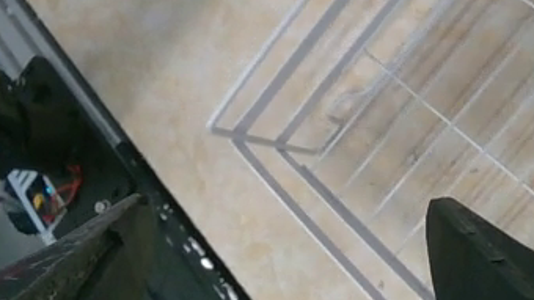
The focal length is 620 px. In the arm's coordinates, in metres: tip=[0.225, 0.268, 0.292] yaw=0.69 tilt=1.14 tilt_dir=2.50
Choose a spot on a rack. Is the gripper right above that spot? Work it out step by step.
Rack: at (514, 44)
Where the gripper would land: (498, 233)
Error right in the picture ≈ 0.018 m
Error up in the picture ≈ 0.122 m
Picture right, in the arm's axes = (cos(yaw), sin(yaw)) = (cos(0.69), sin(0.69)) = (0.771, 0.637)
Picture up, in the arm's axes = (-sin(yaw), cos(yaw)) = (-0.637, 0.771)
Move = error right · picture right + error up · picture up = 0.018 · (0.771, 0.637) + 0.122 · (-0.637, 0.771) = (-0.064, 0.106) m
Goal = tip + move = (0.225, 0.268) + (-0.064, 0.106) = (0.161, 0.374) m
Length of the move = √((-0.064)² + 0.106²) = 0.124 m
Lined up (within 0.02 m)? 0.124 ≥ 0.02, so no
